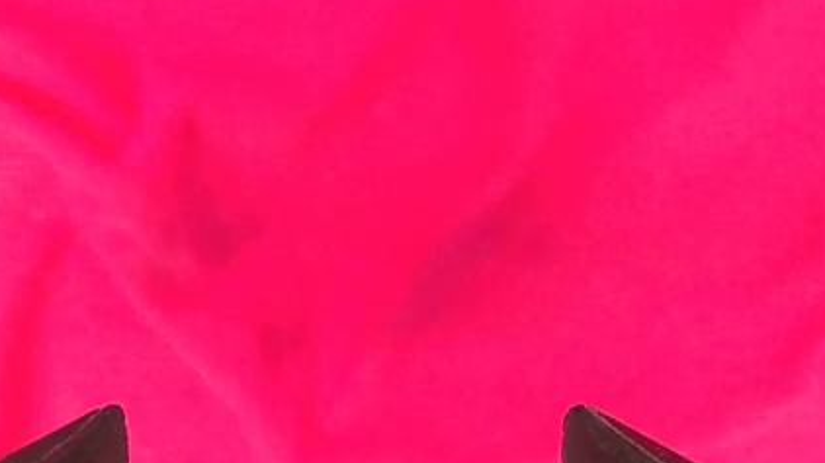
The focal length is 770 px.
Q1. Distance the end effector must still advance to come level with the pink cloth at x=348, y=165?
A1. about 2.7 in

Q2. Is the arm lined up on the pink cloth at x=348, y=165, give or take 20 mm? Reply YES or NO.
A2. YES

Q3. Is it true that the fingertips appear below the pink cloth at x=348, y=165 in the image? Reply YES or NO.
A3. YES

